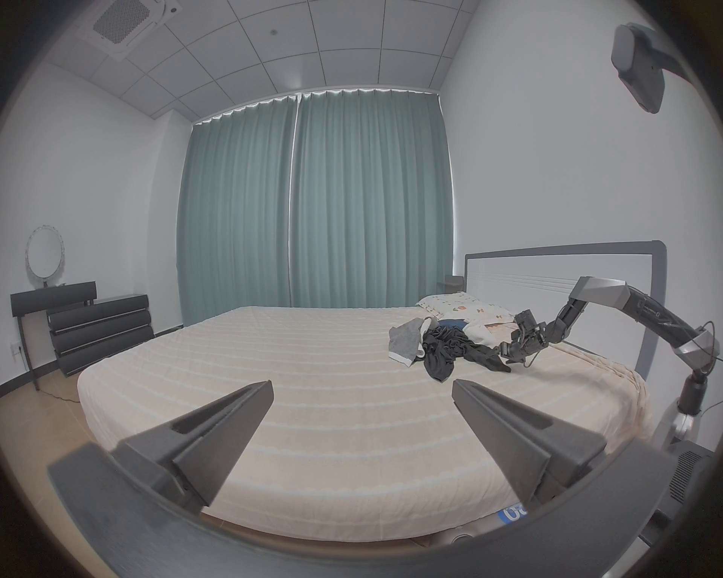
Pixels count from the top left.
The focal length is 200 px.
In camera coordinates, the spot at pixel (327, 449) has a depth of 12.4 inches.
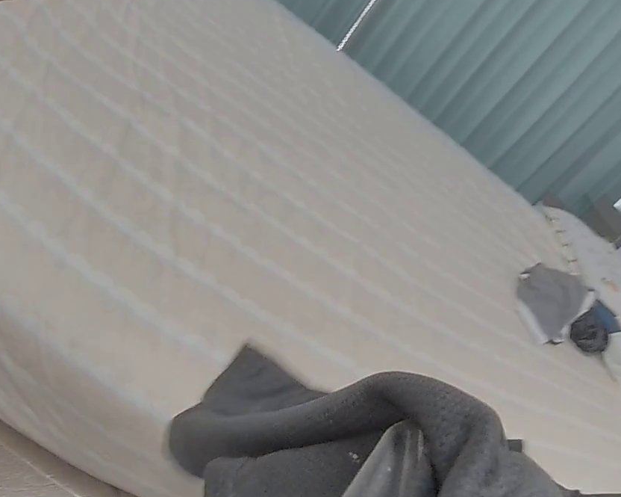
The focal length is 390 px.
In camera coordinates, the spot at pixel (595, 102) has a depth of 57.9 inches.
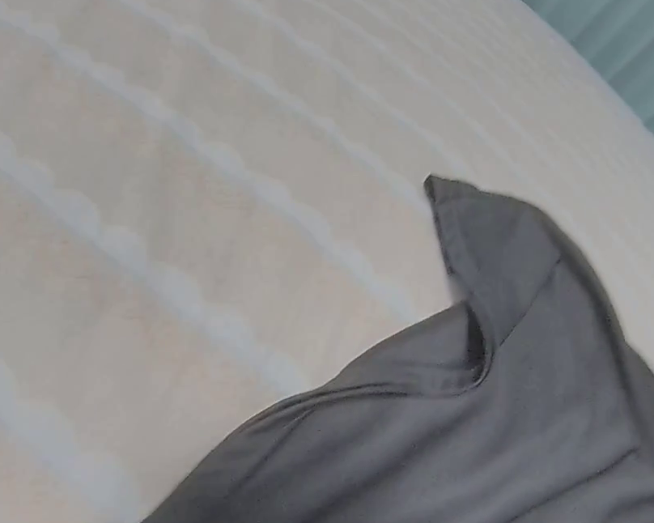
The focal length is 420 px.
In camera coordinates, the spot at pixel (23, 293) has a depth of 5.4 inches.
